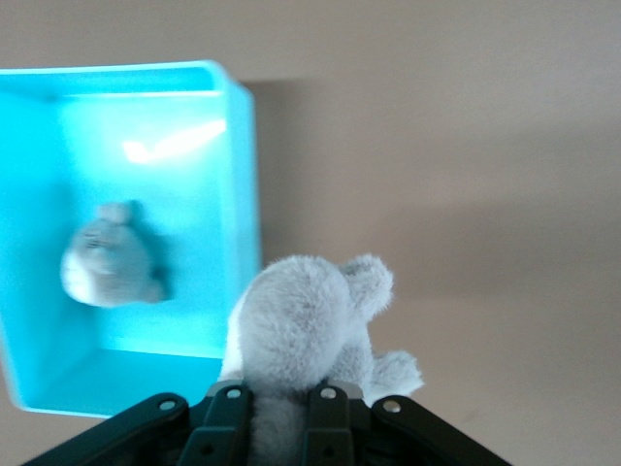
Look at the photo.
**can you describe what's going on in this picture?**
a black gripper is holding a fuzzy grey plush toy over a plain brownish surface. next to it is a bright blue plastic bin with another small grey and white plush lying inside.

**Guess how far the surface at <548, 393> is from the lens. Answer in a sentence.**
The picture puts the surface at <548, 393> at a depth of 40.9 cm.

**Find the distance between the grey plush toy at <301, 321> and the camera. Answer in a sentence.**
In this image, the depth of the grey plush toy at <301, 321> is roughly 12.9 cm.

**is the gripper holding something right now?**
yes, a soft toy

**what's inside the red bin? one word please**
blue

